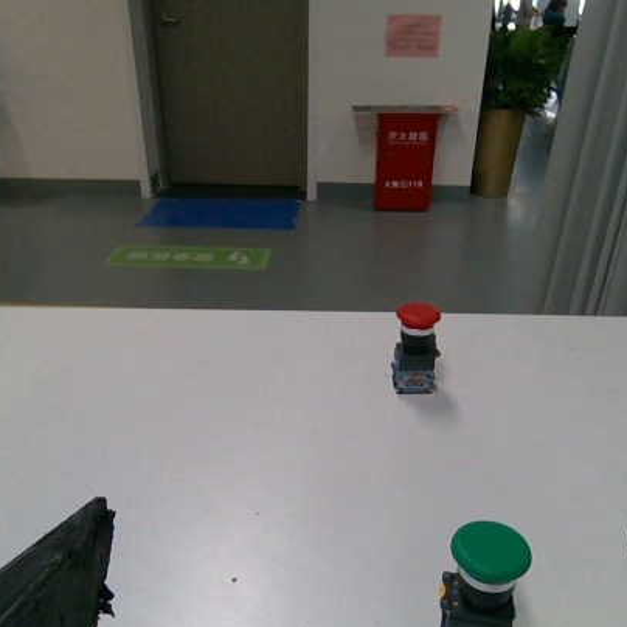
Pushing the green-capped button at (488, 598) leftward: does that bring it nearer the image centre?
yes
From the wrist camera's view, if the gripper slides right, is it moving away from or toward the red button at (416, 349)?
toward
In a top-bottom mirrored copy of this photo, which side shows the red button at (416, 349), left or right?
right
